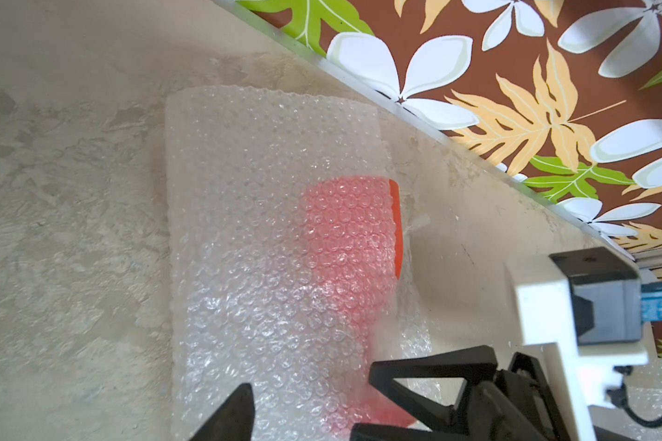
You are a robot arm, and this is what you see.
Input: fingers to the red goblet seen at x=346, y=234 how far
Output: 16.5 cm.
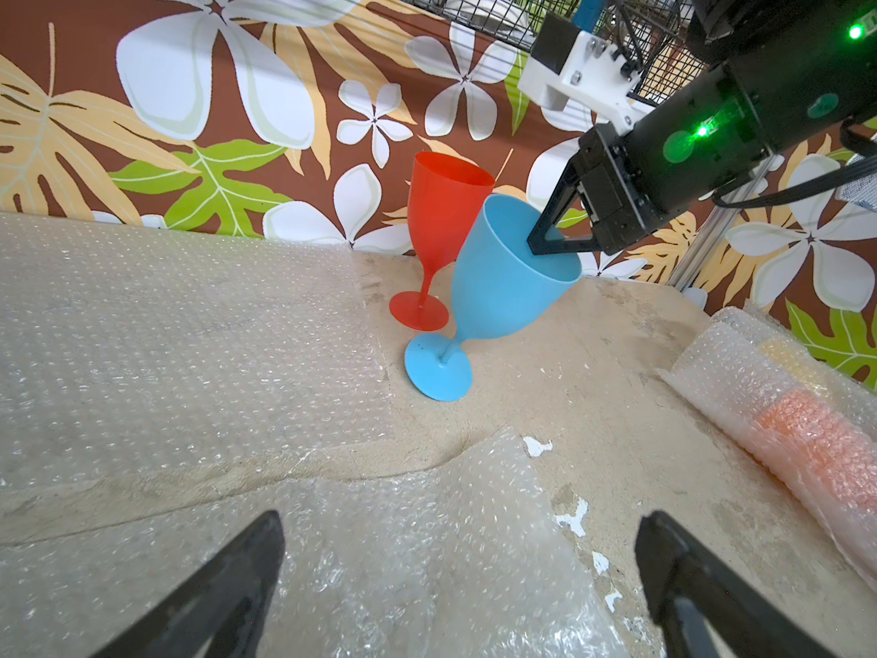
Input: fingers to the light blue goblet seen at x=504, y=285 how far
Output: 17.5 cm.
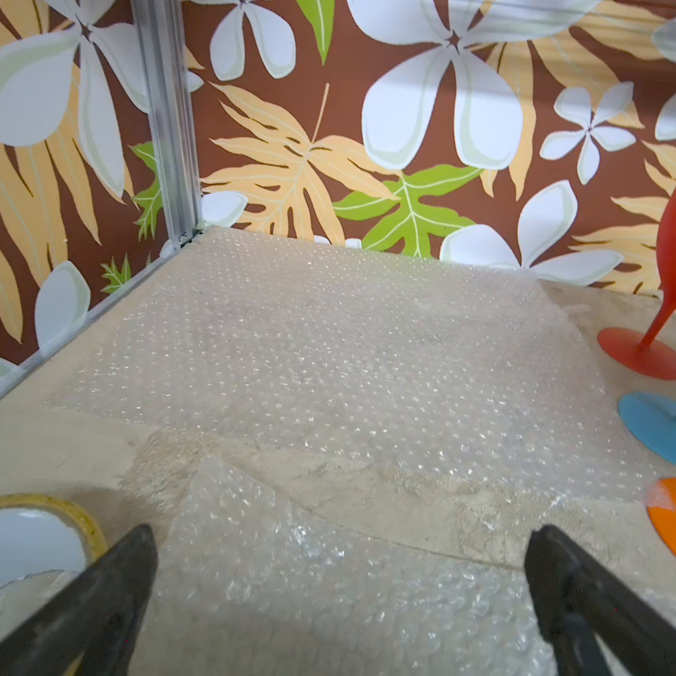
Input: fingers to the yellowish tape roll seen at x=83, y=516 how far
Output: 11.3 cm.
